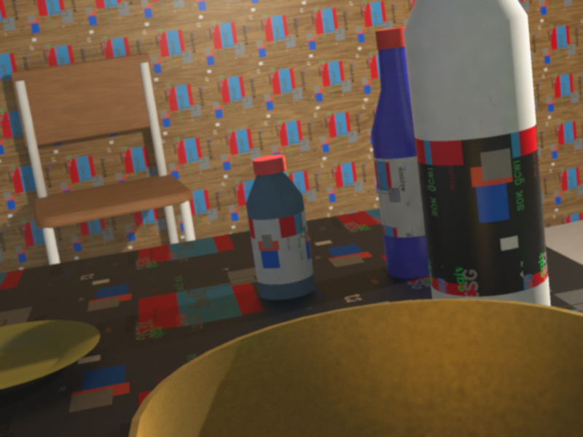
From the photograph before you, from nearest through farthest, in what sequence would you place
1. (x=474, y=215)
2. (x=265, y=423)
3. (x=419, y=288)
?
(x=265, y=423), (x=474, y=215), (x=419, y=288)

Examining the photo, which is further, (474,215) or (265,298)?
(265,298)

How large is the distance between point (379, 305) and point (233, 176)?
2.647 m

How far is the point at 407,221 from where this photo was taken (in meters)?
0.852

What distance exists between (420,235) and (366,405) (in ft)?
1.387

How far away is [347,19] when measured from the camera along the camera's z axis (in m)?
3.085

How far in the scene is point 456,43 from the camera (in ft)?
2.042

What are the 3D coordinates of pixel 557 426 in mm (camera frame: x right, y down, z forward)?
(119, 94, 412)

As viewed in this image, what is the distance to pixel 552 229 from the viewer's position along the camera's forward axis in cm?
340.8

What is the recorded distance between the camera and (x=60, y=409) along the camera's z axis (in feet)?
2.190

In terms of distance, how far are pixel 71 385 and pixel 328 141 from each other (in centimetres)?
247.7

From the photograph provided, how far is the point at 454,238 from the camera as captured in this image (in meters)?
0.660

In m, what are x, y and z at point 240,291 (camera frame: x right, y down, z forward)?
(-0.050, 0.072, 0.899)

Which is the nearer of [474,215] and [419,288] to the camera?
[474,215]

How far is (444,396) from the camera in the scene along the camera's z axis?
44.2 centimetres

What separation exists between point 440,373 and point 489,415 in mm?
30

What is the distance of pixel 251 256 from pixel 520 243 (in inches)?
16.87

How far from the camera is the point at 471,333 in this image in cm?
42.9

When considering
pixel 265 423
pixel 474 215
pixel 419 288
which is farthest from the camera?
pixel 419 288

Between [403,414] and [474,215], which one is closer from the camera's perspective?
[403,414]

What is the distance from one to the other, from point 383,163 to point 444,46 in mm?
234

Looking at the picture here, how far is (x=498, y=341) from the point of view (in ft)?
1.387

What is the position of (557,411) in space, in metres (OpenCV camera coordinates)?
(0.119, 0.087, 0.410)
